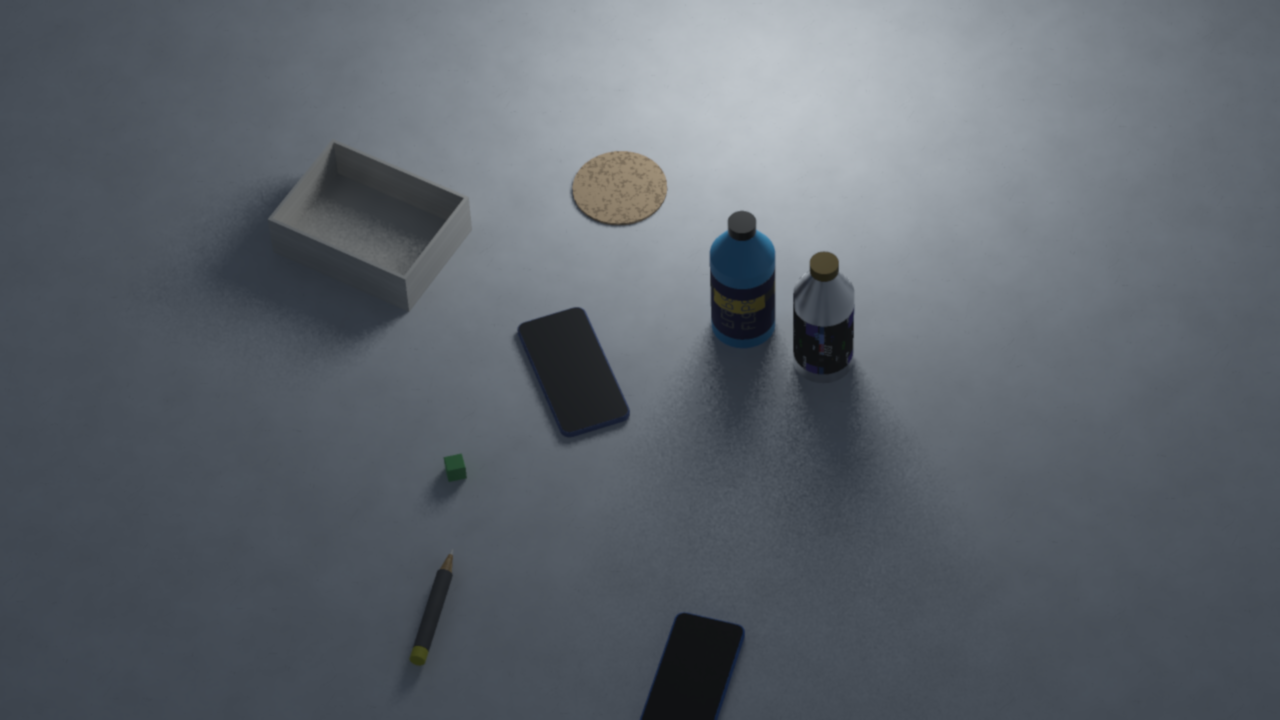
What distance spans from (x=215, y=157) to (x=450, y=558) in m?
0.617

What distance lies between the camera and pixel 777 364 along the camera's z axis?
13.503ft

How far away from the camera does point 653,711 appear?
3.847m

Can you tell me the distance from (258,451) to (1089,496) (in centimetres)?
85.9

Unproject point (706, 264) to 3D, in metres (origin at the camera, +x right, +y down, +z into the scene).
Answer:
(0.071, -0.103, 4.201)

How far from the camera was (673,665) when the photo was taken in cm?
388.0

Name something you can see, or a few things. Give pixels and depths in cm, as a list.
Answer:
- block [455, 467]: 402.2 cm
- coaster [620, 188]: 426.5 cm

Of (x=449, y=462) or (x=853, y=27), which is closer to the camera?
(x=449, y=462)

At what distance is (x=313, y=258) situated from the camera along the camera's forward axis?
419.6 cm

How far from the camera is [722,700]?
3854 mm

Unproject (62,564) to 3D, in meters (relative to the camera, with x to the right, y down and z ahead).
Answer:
(-0.588, 0.208, 3.987)

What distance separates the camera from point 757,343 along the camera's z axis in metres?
4.128

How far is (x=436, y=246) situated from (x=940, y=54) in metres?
0.630

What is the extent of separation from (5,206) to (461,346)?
54.5 cm

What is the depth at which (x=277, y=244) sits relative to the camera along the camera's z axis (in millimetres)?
4214

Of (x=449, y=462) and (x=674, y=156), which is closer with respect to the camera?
(x=449, y=462)

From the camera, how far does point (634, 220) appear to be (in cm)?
423.6
